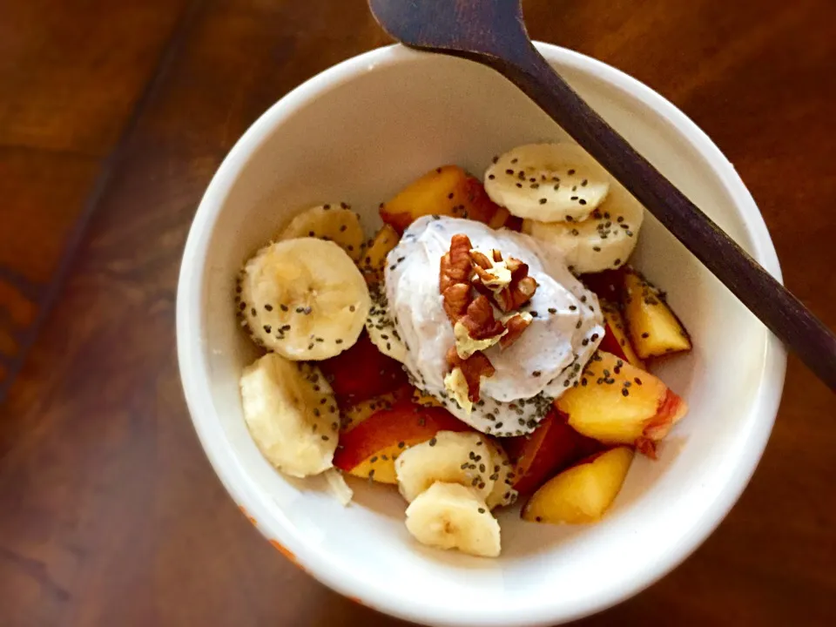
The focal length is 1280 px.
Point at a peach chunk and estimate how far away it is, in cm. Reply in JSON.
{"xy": [389, 438], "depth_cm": 30.1}
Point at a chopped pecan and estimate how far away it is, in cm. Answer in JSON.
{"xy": [455, 277], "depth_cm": 28.7}
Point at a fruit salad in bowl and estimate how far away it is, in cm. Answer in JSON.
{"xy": [464, 347], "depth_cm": 28.2}
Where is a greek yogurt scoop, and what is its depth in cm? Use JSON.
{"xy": [513, 364], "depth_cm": 29.2}
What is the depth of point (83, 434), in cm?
32.9
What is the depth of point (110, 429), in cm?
32.9
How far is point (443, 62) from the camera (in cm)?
29.6
